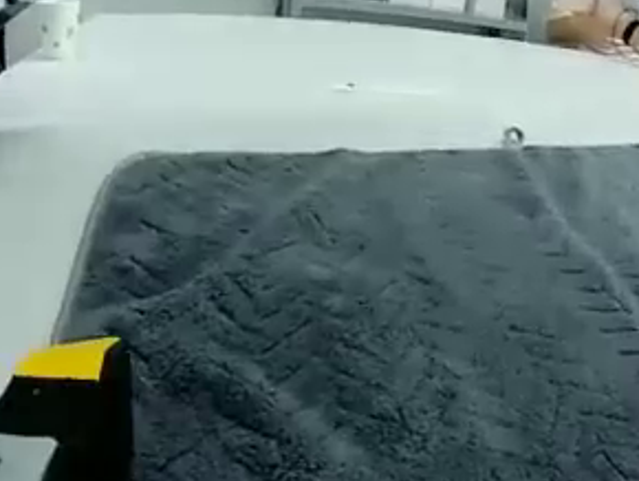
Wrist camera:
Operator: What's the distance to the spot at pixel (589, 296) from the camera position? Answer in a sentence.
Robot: The distance between the lens and the spot at pixel (589, 296) is 24.1 centimeters.
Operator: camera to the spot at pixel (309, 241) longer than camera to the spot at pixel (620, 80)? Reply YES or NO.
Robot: NO.
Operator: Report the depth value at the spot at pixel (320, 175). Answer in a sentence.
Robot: In this image, the depth of the spot at pixel (320, 175) is roughly 34.5 centimeters.
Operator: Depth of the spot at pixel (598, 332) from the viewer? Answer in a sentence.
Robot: The range from the camera to the spot at pixel (598, 332) is 21.6 centimeters.
